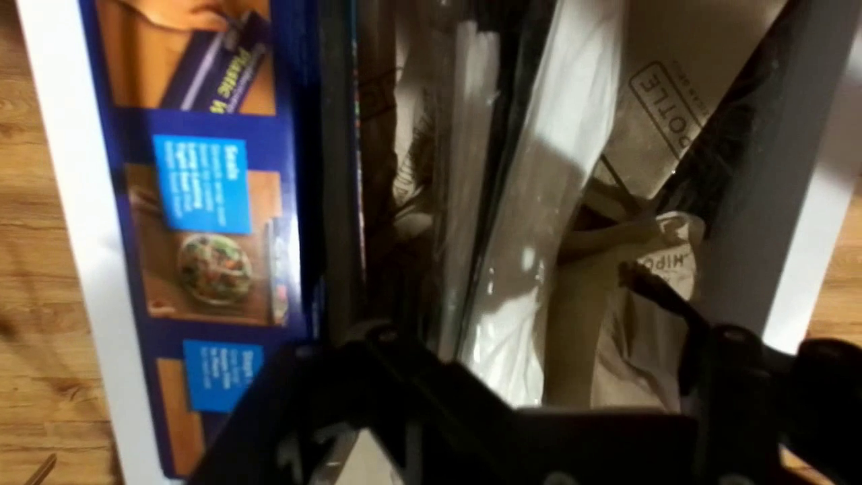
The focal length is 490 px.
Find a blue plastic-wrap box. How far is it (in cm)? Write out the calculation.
Location: (203, 269)
Edge pixels: (121, 239), (312, 233)
Size in the image = sqrt((312 - 121)^2 + (239 - 233)^2) = 191 px
Physical size: about 5.8 cm
Depth = focal length * physical size / size in the image = 490 * 5.8 / 191 = 14.9 cm
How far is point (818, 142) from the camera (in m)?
0.151
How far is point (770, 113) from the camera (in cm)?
16.9
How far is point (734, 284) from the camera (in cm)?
18.6
